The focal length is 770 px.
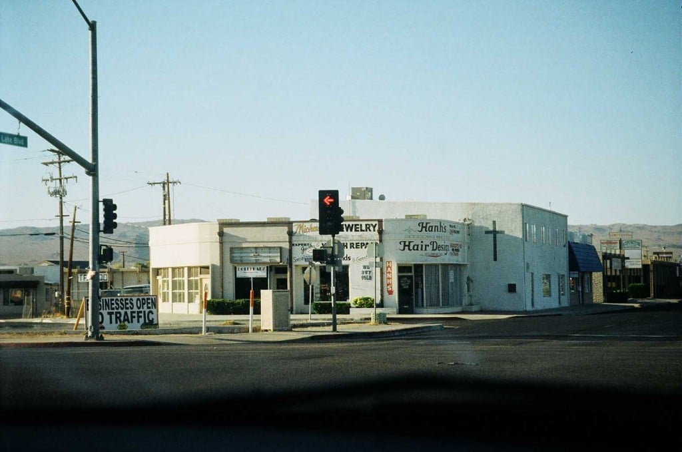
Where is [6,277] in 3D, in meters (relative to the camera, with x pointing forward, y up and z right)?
(61.16, -4.13, -26.61)

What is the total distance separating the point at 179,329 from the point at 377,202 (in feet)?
85.9

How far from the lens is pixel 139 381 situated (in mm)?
11164

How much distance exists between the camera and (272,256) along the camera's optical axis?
41.3 m

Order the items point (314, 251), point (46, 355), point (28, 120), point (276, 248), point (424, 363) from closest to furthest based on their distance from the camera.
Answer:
1. point (424, 363)
2. point (46, 355)
3. point (28, 120)
4. point (314, 251)
5. point (276, 248)

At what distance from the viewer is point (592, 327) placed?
26312 mm

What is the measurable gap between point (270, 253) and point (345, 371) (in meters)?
29.3

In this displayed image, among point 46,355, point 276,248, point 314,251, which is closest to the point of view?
point 46,355

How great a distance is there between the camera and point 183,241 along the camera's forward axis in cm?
4328

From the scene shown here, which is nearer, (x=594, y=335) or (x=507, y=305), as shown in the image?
(x=594, y=335)

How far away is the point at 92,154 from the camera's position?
2269cm

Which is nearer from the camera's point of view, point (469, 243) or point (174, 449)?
point (174, 449)

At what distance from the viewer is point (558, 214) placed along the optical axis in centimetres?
5525

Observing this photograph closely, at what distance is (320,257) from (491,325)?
28.6 ft

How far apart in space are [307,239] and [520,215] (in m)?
13.6

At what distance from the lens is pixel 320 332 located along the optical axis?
995 inches

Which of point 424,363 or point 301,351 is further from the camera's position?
point 301,351

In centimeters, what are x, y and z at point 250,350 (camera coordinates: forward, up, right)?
(1766, -286, -209)

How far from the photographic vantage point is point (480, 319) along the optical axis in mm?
36656

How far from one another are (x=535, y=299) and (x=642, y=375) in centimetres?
3780

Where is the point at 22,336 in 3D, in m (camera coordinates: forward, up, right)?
(24.66, -3.54, -10.20)

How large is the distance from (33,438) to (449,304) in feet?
118

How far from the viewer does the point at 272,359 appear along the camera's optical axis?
14.8 meters
